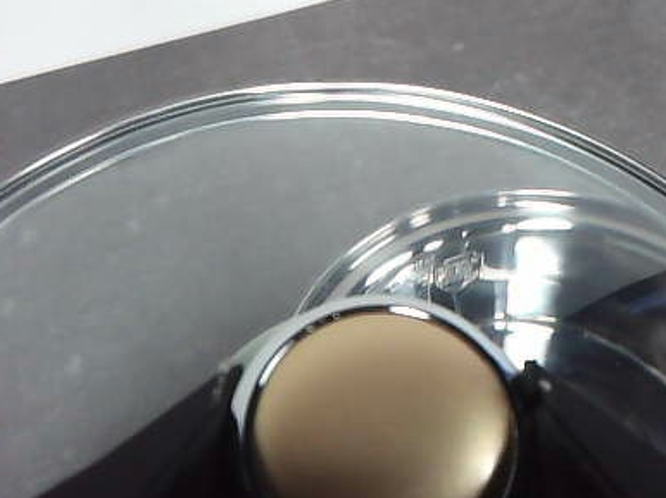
From the lid @ (163, 264), how far is the spot at (635, 136)? Reply in plain English.
My estimate is 537 millimeters.
Which is closer: the lid @ (163, 264), the spot at (76, 81)? Reply in plain English.
The closer one is the lid @ (163, 264).
which one is more distant the spot at (635, 136) or the spot at (622, 386)
Reply in plain English.
The spot at (635, 136), it's more distant.
In the actual world, the spot at (76, 81) is how far from the spot at (83, 149)? Reply in plain English.
607 millimeters
I want to know how far the spot at (33, 236) is from the spot at (188, 145). Reply in plain English.
Looks like 41 millimeters.
